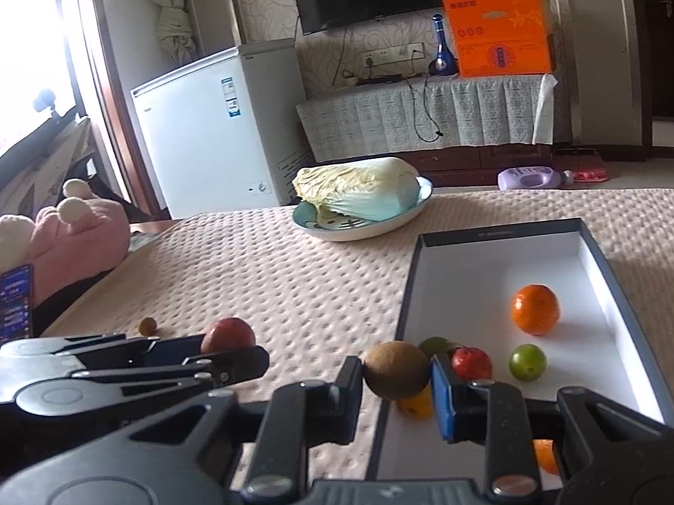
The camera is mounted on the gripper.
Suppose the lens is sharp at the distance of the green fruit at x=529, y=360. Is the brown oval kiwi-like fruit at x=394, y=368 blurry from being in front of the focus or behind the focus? in front of the focus
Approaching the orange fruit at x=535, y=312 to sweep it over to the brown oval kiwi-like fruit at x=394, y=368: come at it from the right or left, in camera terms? right
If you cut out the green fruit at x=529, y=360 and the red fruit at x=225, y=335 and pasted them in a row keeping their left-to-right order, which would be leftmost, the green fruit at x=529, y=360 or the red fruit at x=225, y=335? the red fruit
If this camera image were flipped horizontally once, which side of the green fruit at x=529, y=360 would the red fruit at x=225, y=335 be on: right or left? right
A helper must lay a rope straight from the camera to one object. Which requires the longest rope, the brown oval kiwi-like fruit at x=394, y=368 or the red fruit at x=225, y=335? the red fruit
